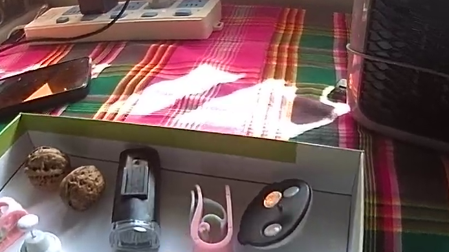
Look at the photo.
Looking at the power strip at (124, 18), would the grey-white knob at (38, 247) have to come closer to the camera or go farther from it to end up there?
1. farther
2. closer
1. farther
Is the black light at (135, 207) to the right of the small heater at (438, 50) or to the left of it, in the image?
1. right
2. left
2. left
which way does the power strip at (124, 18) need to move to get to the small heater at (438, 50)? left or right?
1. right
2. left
1. right
